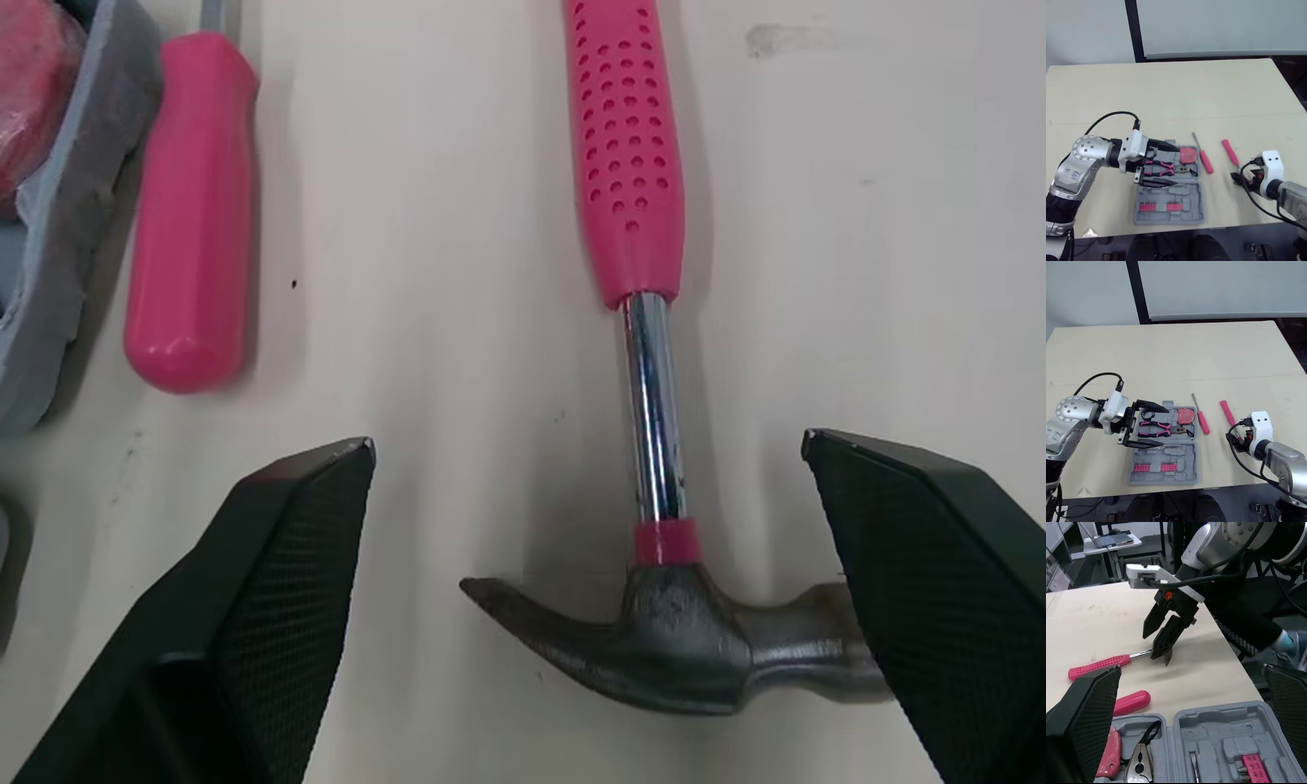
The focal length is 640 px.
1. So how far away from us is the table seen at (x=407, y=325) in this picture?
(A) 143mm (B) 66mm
A
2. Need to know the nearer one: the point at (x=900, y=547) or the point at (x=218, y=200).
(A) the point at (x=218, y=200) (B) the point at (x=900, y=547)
B
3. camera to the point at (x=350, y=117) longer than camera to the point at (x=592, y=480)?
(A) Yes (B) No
A
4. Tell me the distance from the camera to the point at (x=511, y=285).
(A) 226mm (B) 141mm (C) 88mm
B
